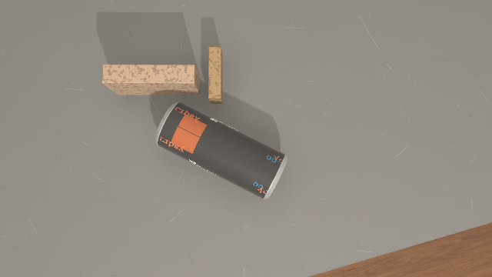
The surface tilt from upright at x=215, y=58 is 90°.
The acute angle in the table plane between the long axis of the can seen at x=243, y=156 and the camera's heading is 64°.
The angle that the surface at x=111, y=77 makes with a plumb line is 90°.
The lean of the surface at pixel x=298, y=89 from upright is 90°.
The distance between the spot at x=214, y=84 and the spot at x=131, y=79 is 3.4 inches.
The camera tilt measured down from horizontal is 84°.
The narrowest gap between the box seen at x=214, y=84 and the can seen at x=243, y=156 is 0.6 inches.
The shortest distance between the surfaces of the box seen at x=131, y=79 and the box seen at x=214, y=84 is 0.5 inches.
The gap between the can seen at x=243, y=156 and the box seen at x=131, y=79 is 0.5 inches.
